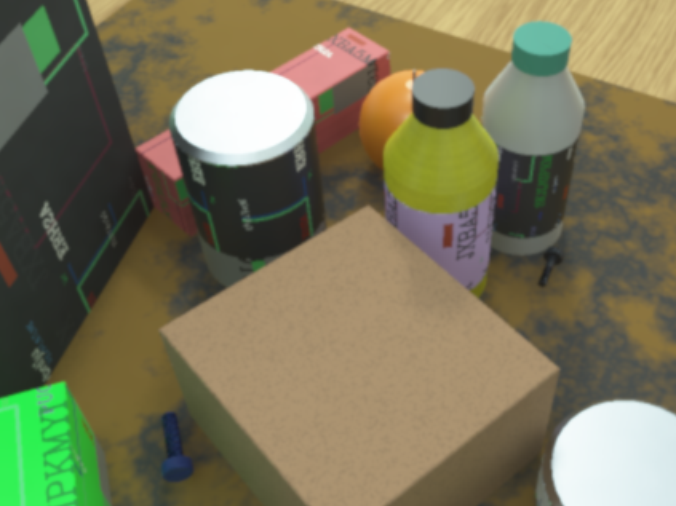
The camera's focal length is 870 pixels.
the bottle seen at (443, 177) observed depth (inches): 16.6
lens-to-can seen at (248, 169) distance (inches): 17.2
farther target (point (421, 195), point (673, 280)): point (673, 280)
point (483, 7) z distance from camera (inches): 87.2
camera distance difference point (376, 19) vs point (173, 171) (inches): 7.0
